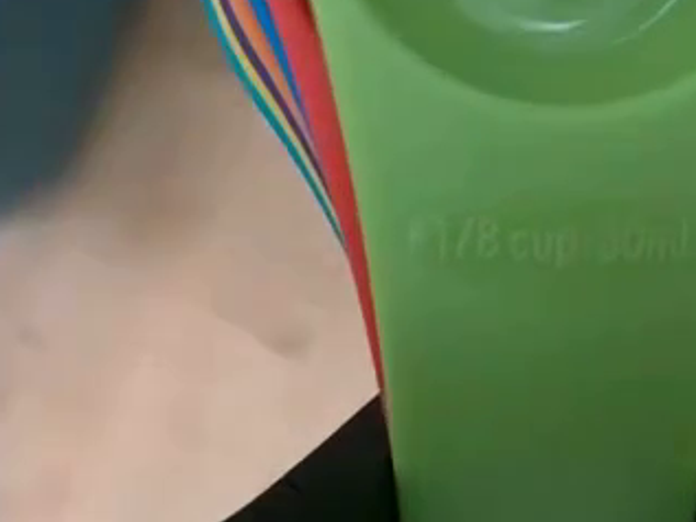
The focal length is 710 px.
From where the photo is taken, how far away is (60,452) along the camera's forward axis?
0.273 metres

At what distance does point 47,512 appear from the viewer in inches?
10.99

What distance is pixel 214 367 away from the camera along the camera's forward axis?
0.805ft

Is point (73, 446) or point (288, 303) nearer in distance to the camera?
point (288, 303)

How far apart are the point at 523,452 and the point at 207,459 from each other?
200 millimetres

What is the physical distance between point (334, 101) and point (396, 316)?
0.020m

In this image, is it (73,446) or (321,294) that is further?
(73,446)

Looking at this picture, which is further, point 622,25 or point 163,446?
point 163,446

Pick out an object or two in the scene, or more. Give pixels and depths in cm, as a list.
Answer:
- measuring cups (574, 29): 6.2 cm
- green handle (552, 470): 7.0 cm

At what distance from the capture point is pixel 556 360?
0.064m

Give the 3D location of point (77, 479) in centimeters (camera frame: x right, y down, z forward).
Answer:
(-9.6, 7.9, 27.2)

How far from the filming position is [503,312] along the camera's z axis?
0.064 meters

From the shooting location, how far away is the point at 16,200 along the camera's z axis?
9.03 inches

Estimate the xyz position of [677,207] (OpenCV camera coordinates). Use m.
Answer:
(0.028, -0.005, 0.057)

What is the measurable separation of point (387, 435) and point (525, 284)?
32 mm

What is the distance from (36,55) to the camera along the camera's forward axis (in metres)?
0.195

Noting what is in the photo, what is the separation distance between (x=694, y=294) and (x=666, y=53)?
0.070ft

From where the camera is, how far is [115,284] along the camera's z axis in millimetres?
254
